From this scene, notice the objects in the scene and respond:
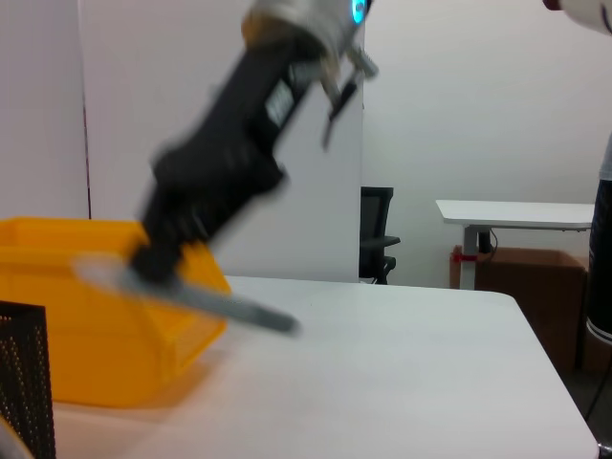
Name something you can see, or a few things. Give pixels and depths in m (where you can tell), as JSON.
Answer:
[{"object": "yellow bin", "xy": [86, 334], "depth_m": 0.420}, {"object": "knife", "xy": [224, 306]}]

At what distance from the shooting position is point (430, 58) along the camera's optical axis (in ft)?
8.672

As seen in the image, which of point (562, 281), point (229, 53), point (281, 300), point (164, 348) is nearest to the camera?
point (164, 348)

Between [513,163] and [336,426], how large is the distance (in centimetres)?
248.3

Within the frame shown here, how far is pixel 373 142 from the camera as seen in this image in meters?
2.757

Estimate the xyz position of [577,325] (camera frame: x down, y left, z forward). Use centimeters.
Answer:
(35.8, -106.1, 225.2)

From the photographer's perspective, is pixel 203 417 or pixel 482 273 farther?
pixel 482 273

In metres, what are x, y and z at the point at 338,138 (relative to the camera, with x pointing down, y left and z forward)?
(-0.131, -0.055, 0.810)

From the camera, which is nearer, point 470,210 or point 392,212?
point 470,210

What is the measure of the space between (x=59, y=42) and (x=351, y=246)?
18.89 inches

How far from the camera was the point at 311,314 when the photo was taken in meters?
0.662

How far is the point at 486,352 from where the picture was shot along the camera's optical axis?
0.551m

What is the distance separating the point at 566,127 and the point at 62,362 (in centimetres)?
261.6

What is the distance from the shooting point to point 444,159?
2.709m

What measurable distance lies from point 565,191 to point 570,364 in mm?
799

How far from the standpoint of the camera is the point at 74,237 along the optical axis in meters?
0.543

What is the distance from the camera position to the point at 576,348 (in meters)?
2.271

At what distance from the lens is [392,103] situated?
2709mm
